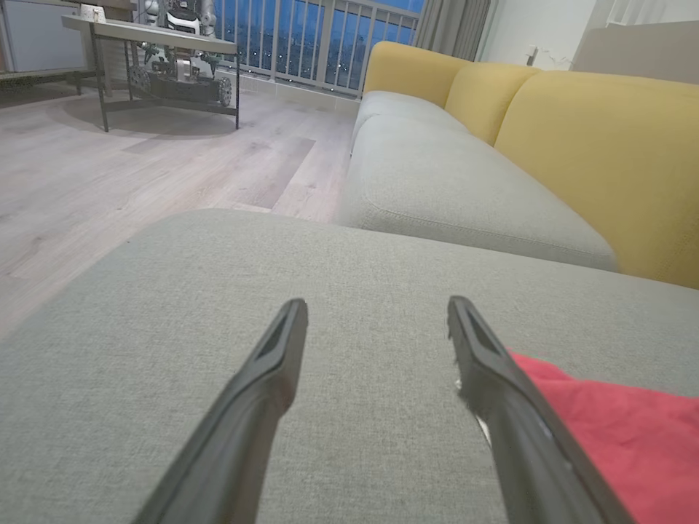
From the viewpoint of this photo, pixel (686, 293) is 18.4 inches away.
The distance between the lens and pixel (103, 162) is 56.9 inches.
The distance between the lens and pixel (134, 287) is 12.0 inches.
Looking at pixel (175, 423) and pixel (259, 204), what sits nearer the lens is pixel (175, 423).
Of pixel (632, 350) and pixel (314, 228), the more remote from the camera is pixel (314, 228).
